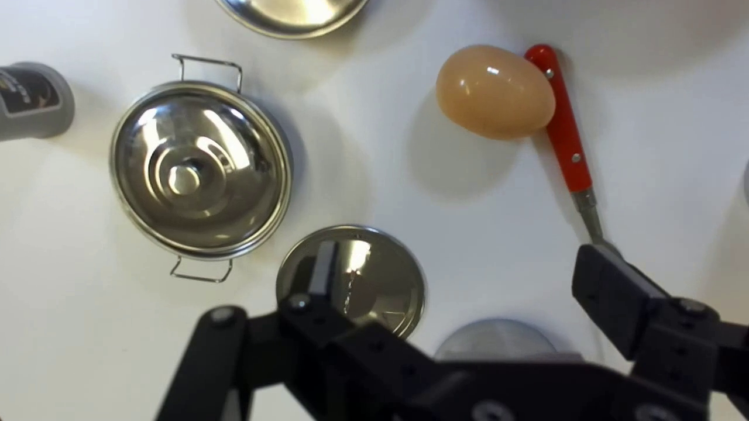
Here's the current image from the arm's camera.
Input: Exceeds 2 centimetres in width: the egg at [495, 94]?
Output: yes
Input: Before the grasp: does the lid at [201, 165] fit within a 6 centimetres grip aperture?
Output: no
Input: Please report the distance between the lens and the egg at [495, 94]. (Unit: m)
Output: 0.204 metres
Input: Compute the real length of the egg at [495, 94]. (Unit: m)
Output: 0.060 metres
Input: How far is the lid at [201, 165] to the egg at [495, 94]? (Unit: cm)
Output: 15.1 centimetres
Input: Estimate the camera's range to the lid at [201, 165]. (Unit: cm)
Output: 22.1 centimetres
